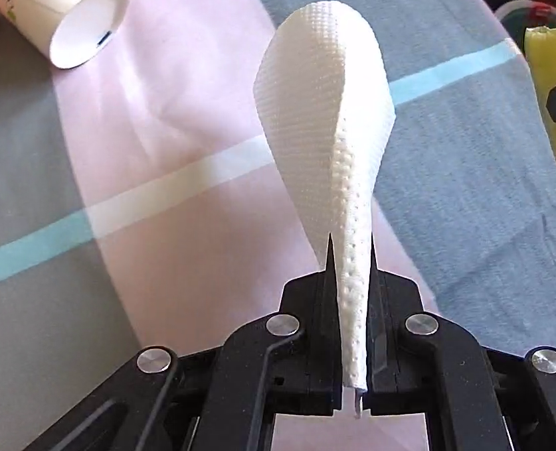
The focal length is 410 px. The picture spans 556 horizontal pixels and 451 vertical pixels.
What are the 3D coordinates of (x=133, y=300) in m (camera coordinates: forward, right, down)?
(0.176, -0.066, 0.035)

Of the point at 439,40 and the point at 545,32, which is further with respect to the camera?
the point at 439,40

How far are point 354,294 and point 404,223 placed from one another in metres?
0.125

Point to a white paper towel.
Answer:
[328,105]

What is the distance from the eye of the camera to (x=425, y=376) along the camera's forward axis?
0.231 ft

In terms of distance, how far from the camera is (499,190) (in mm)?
211

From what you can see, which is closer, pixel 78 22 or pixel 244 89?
pixel 78 22

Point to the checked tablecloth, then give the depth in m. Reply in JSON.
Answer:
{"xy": [26, 192], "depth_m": 0.178}

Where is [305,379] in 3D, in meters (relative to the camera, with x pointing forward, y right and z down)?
(0.074, 0.004, 0.030)

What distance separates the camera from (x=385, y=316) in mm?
85

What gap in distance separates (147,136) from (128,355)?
0.104m

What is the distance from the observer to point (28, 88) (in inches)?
7.40

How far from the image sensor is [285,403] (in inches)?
2.84

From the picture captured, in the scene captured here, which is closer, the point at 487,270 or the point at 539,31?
the point at 539,31

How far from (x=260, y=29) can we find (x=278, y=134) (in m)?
0.111

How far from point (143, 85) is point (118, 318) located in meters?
0.116

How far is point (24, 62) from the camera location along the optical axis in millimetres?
191

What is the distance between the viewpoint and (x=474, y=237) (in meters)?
0.202

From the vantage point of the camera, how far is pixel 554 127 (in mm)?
137
